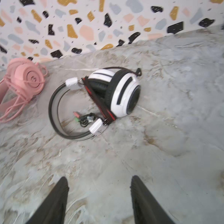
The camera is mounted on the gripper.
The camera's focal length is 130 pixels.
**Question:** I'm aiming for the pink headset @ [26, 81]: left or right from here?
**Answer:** left

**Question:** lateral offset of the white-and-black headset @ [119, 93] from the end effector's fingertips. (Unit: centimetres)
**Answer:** right by 4.2 cm

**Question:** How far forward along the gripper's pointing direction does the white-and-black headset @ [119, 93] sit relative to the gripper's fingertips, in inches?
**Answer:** 7.0 in

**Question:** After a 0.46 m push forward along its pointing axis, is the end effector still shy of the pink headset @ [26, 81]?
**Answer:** no

